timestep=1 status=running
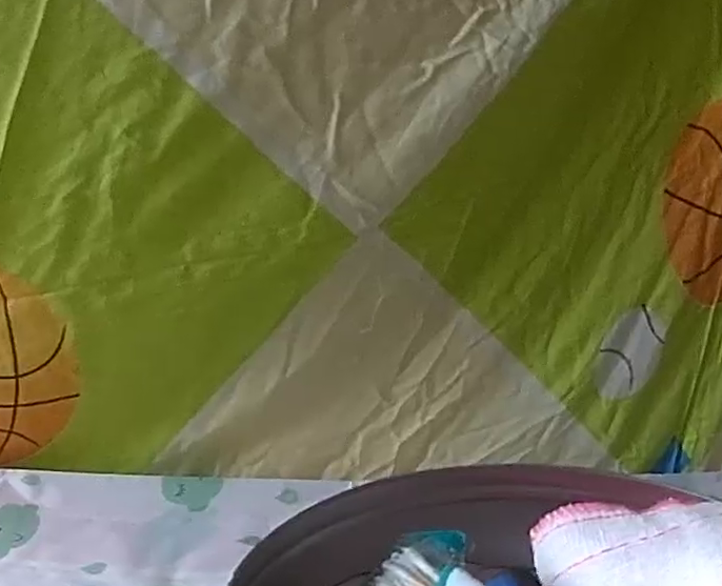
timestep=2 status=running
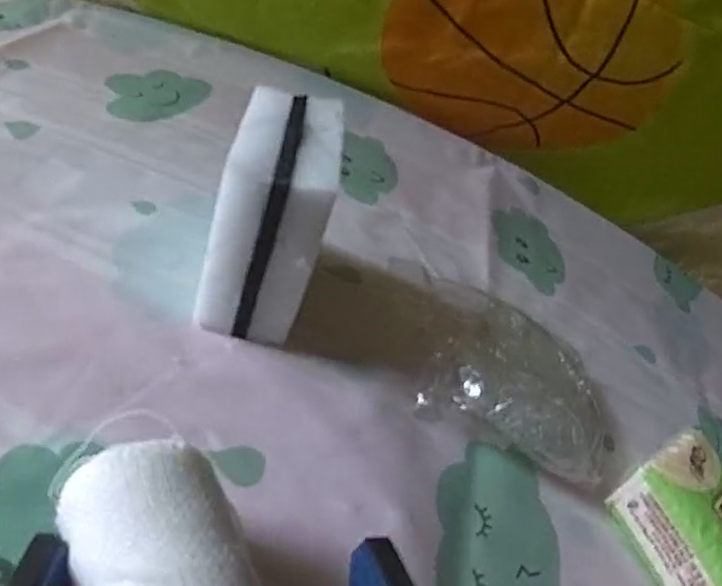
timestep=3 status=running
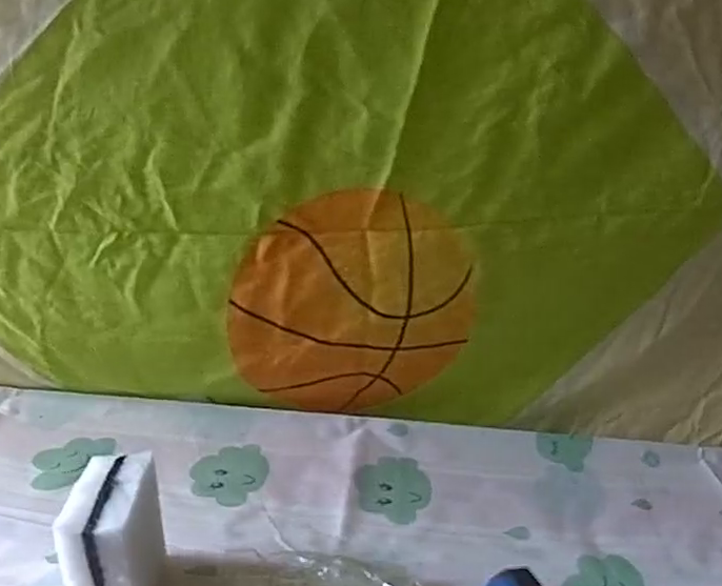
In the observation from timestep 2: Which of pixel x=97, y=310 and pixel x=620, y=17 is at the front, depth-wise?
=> Closer: pixel x=97, y=310
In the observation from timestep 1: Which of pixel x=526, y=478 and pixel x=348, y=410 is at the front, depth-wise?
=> Pretty sure it's pixel x=526, y=478.
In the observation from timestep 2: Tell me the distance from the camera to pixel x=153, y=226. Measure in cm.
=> The camera is 20.2 centimeters from pixel x=153, y=226.
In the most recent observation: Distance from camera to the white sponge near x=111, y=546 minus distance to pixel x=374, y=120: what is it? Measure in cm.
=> Looks like -14.5 centimeters.
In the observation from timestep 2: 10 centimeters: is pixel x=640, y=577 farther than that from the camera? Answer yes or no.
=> Yes.
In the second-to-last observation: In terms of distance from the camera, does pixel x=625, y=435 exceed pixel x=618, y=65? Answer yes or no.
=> No.
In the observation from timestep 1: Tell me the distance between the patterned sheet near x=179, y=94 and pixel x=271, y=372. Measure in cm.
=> I get 18.4 centimeters.
